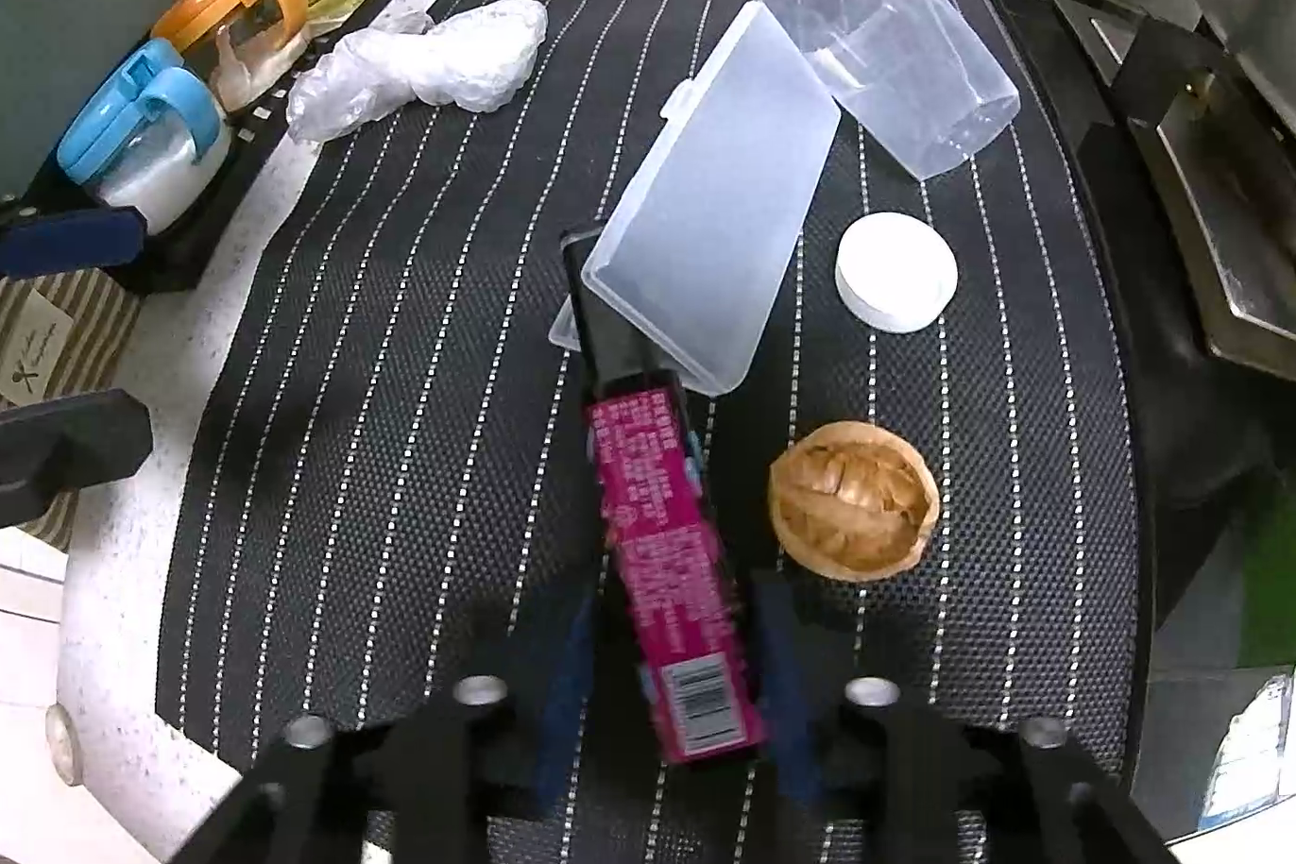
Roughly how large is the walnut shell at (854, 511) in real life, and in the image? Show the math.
Actual size ≈ 3.5 cm
Edges: (838, 422), (868, 582)
Size in the image = √((868 − 838)² + (582 − 422)²) = 163 px
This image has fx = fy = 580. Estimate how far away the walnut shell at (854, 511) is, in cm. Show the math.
Depth = focal length × actual size / size in the image = 580 × 3.5 / 163 = 12.5 cm
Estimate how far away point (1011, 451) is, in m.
0.132
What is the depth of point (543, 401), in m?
0.150
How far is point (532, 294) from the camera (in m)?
0.161
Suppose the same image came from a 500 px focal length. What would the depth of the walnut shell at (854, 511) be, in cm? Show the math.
Depth = focal length × actual size / size in the image = 500 × 3.5 / 163 = 10.7 cm
